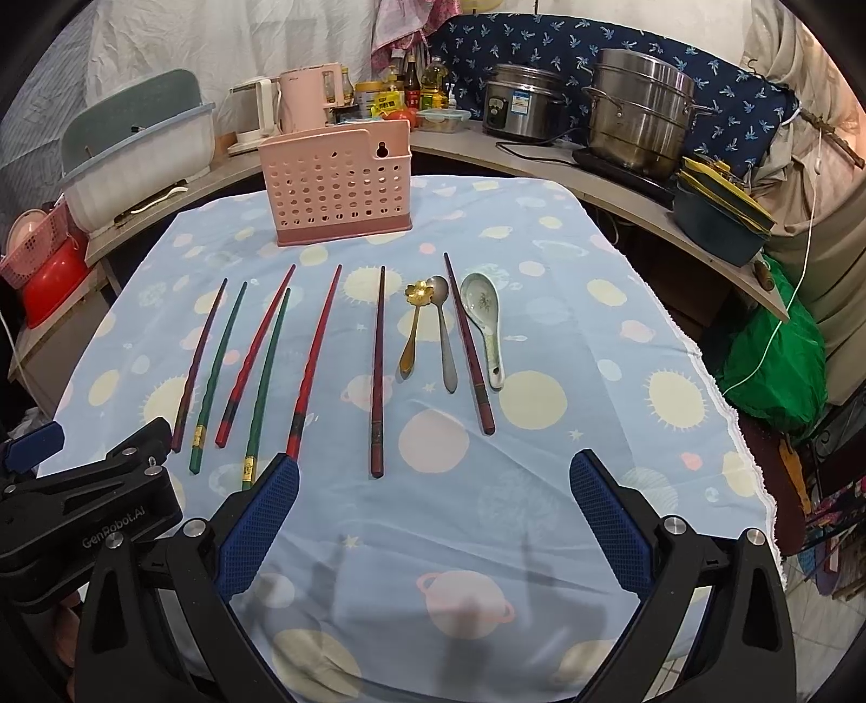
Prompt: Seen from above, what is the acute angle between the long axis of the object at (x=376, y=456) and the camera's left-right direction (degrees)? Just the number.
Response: 86

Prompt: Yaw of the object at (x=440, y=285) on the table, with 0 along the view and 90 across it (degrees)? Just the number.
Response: 5

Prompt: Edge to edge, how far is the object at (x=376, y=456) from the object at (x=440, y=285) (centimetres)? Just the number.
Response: 4.3

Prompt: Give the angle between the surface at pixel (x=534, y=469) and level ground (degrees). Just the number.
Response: 0

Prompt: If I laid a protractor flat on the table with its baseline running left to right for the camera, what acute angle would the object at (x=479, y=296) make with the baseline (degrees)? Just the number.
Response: 80

